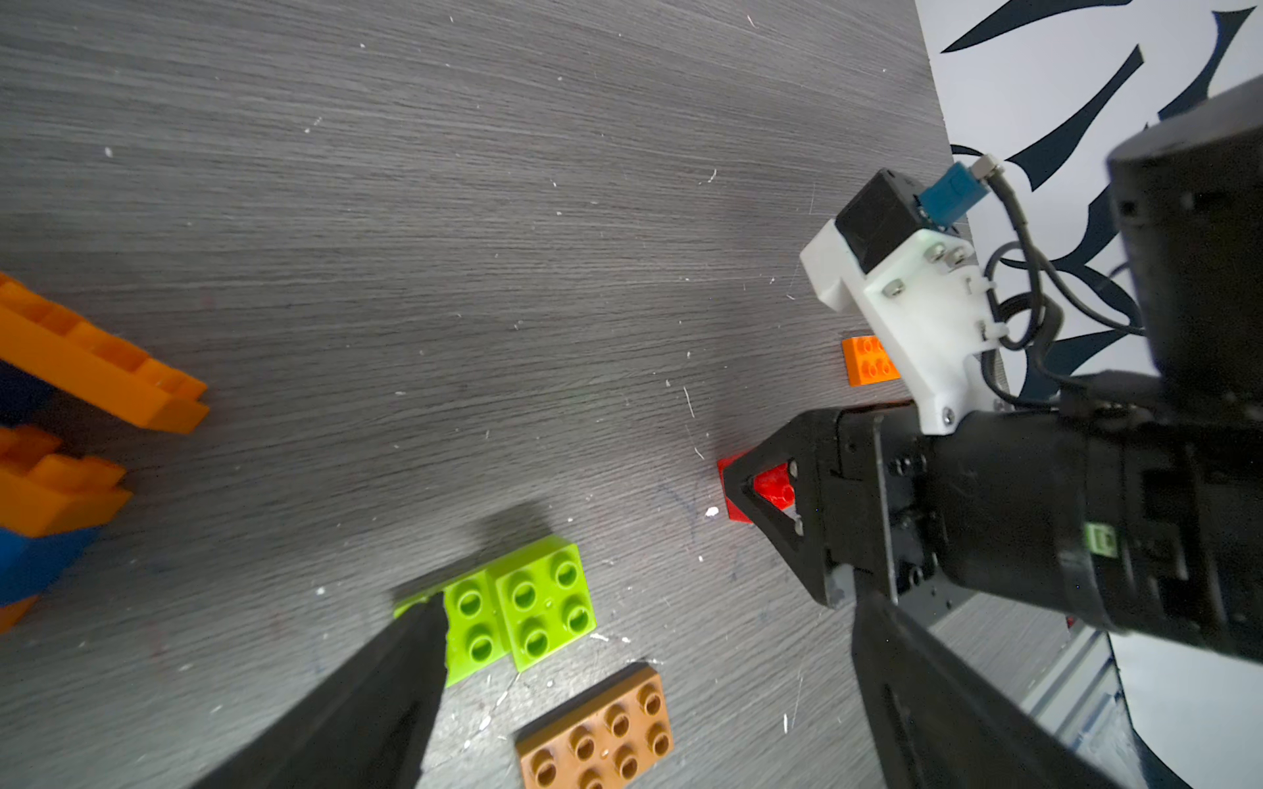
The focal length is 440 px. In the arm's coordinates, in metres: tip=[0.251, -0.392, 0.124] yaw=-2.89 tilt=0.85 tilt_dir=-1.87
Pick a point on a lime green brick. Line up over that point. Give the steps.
Lime green brick: pixel (540, 607)
Where the gripper would land: (532, 575)
Error right in the image ≈ 0.004 m
Error up in the image ≈ -0.010 m
Image right, in the arm's axes = (cos(yaw), sin(yaw)) = (cos(-2.89), sin(-2.89)) = (-0.969, -0.249)
Image up, in the arm's axes = (-sin(yaw), cos(yaw)) = (0.249, -0.969)
Move = error right × image right + error up × image up = 0.004 × (-0.969, -0.249) + (-0.010) × (0.249, -0.969) = (-0.006, 0.009) m
Goal = tip + move = (0.251, -0.392) + (-0.006, 0.009) = (0.245, -0.383) m
Length of the move = √((-0.006)² + 0.009²) = 0.011 m
Already lined up (within 0.02 m)? 0.011 < 0.02, so yes
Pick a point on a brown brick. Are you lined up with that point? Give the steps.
Brown brick: pixel (602, 732)
Where the gripper would land: (532, 575)
Error right in the image ≈ 0.040 m
Error up in the image ≈ -0.063 m
Image right, in the arm's axes = (cos(yaw), sin(yaw)) = (cos(-2.89), sin(-2.89)) = (-0.969, -0.249)
Image up, in the arm's axes = (-sin(yaw), cos(yaw)) = (0.249, -0.969)
Move = error right × image right + error up × image up = 0.040 × (-0.969, -0.249) + (-0.063) × (0.249, -0.969) = (-0.054, 0.051) m
Goal = tip + move = (0.251, -0.392) + (-0.054, 0.051) = (0.197, -0.341) m
Length of the move = √((-0.054)² + 0.051²) = 0.074 m
Lined up (within 0.02 m)? 0.074 ≥ 0.02, so no
